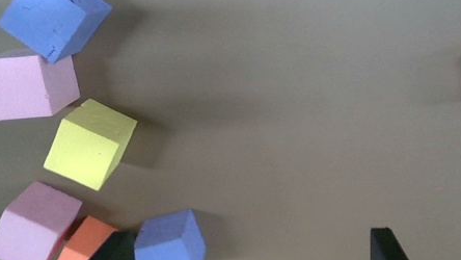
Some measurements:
<question>If the yellow block @ x=93, y=135 were pushed directly away from the centre of the photo, which way would it move in the image, right or left?
(a) right
(b) left</question>
<answer>b</answer>
<question>A caption banner slides in from one edge of the photo. From which edge, bottom or top, must it come to cover the yellow block @ x=93, y=135 before the light blue block @ x=54, y=14?
(a) top
(b) bottom</question>
<answer>b</answer>
<question>Would you be wrong to say the pink block @ x=24, y=86 is in neither the centre nor the right of the picture?
(a) yes
(b) no</question>
<answer>b</answer>
